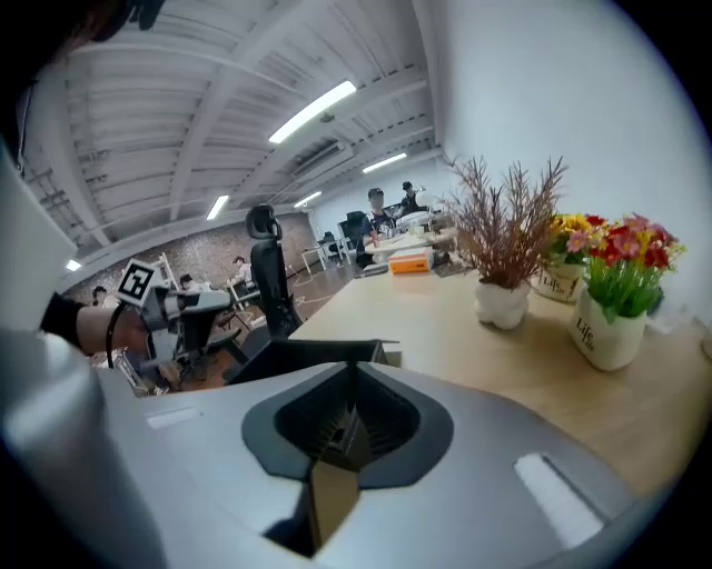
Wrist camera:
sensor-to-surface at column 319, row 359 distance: 0.8 ft
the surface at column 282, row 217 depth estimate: 17.0 ft
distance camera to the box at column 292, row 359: 0.9 ft
